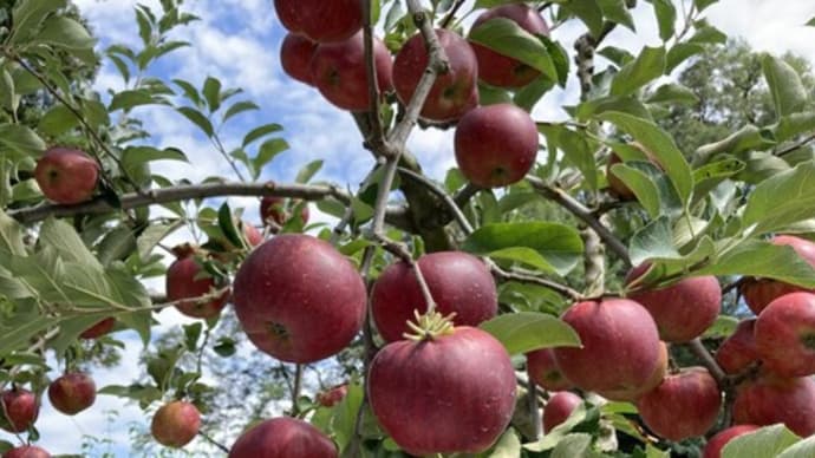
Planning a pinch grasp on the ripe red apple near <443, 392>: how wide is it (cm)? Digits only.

7.3

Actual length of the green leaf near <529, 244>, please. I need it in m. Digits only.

0.072

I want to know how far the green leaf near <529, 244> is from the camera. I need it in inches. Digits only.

33.7

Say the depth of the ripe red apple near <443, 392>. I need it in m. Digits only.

0.686

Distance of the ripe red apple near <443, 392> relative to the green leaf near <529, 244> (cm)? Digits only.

19.4

